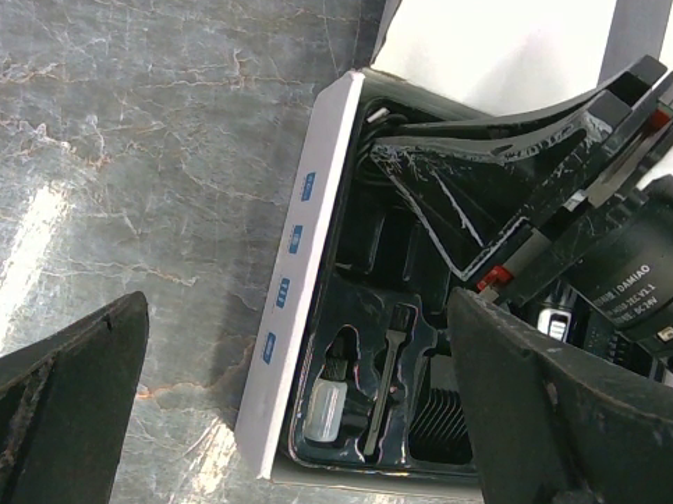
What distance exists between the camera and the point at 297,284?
0.270 metres

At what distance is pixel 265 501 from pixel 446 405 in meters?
0.122

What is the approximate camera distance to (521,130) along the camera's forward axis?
0.242 m

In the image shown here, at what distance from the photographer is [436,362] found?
1.015ft

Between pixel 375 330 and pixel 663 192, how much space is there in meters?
0.145

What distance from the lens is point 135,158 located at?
28.6 cm

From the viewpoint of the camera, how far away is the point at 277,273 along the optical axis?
0.306 meters

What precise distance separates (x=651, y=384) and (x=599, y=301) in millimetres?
139

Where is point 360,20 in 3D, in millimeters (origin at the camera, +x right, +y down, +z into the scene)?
(14, -142, 332)

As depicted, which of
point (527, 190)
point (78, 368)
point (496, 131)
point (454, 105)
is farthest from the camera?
point (454, 105)

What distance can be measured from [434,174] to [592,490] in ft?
0.605

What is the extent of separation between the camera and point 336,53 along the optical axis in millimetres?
328

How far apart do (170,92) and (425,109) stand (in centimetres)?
13.9

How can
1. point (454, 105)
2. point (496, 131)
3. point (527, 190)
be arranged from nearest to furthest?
1. point (527, 190)
2. point (496, 131)
3. point (454, 105)

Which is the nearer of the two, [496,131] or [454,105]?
[496,131]

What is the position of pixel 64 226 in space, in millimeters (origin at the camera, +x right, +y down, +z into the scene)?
(-141, -13, 274)

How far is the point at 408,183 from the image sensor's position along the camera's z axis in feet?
0.869

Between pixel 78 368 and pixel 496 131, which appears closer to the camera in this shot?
pixel 78 368

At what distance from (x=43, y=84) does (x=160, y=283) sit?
11.9 cm

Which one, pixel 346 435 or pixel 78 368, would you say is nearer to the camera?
pixel 78 368

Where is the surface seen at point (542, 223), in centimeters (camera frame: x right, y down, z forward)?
(7.7, -1.1, 20.8)

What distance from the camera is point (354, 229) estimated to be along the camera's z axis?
32.5cm

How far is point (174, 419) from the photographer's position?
303mm
